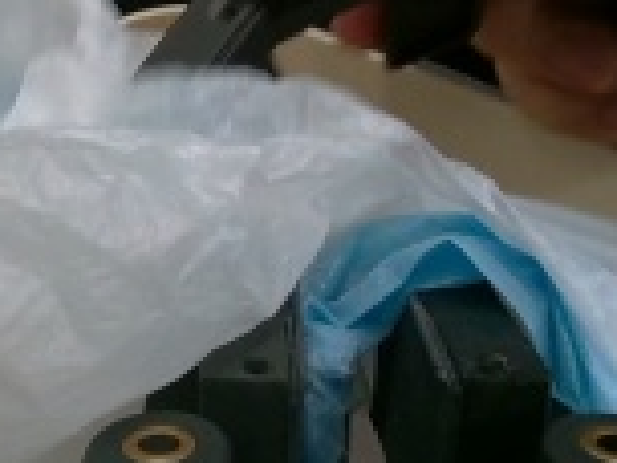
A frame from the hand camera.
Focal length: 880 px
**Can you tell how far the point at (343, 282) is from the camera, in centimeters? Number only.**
9.8

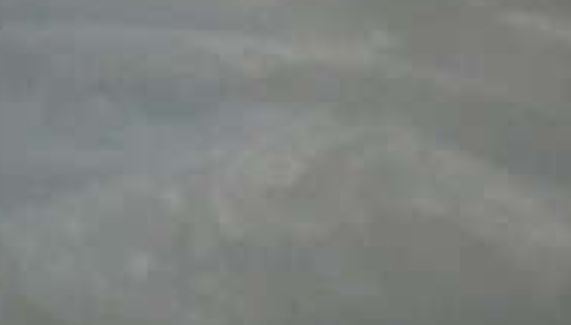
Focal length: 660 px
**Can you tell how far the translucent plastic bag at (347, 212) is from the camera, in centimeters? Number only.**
14.0

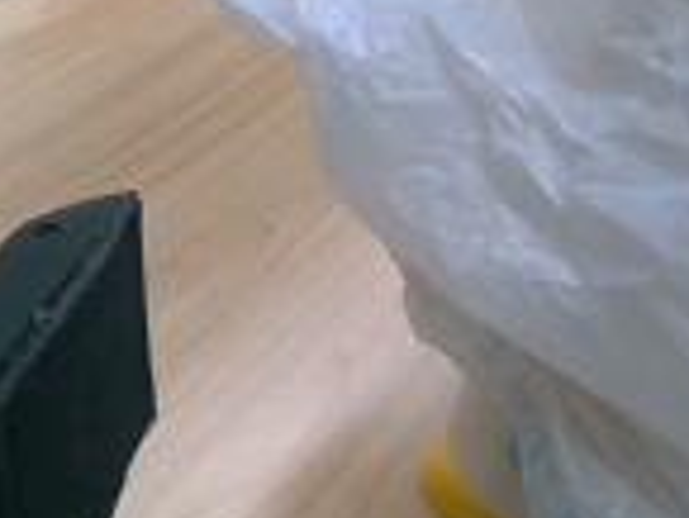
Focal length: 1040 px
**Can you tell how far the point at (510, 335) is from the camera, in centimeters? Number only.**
12.4

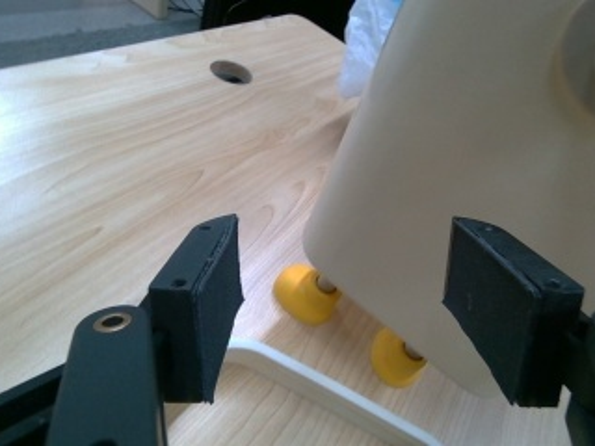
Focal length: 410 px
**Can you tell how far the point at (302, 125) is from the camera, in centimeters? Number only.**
44.1

